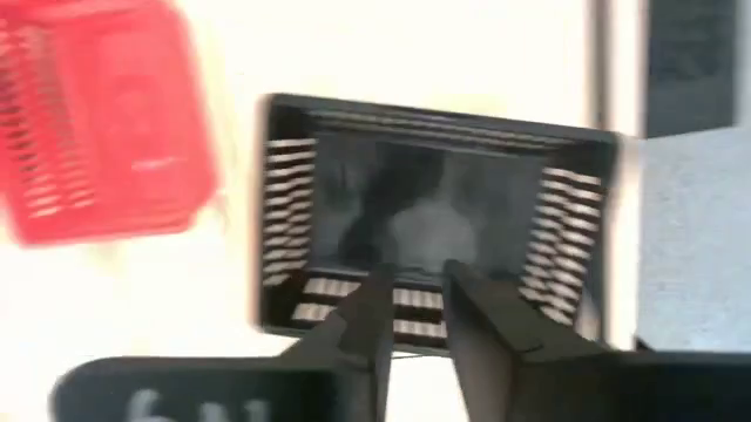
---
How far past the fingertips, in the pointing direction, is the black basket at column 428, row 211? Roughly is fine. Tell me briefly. About 14cm, forward only.
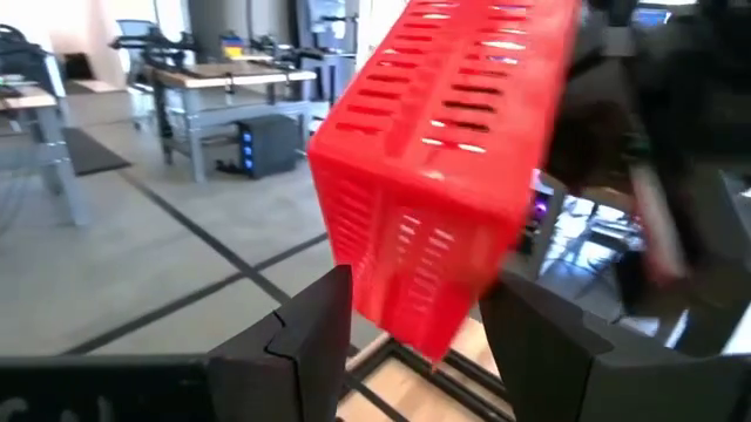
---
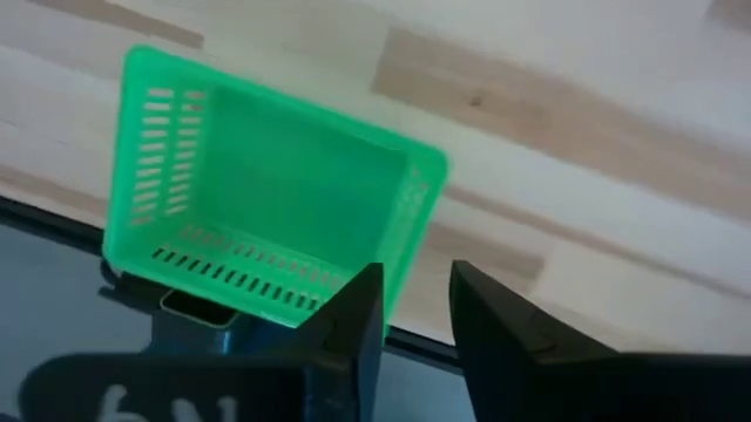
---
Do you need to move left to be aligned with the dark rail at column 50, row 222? Yes
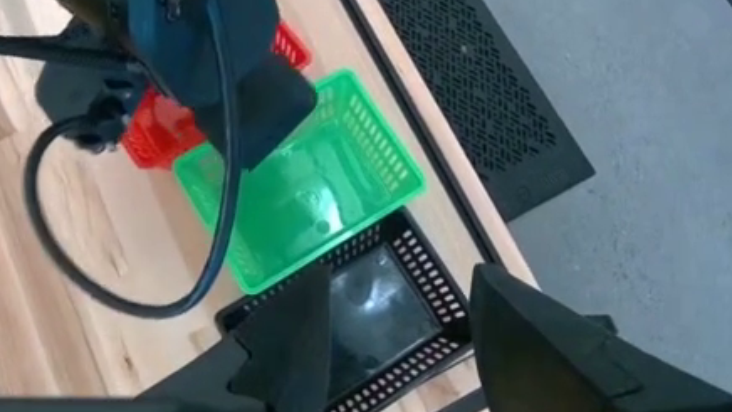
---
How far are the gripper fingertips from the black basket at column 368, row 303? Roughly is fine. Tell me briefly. Estimated at 34cm.
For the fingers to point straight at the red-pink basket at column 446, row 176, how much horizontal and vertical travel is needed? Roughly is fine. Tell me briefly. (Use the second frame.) 0cm right and 4cm up in the gripper frame.
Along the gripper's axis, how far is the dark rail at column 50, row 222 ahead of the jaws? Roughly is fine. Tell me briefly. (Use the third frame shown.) Approximately 15cm.
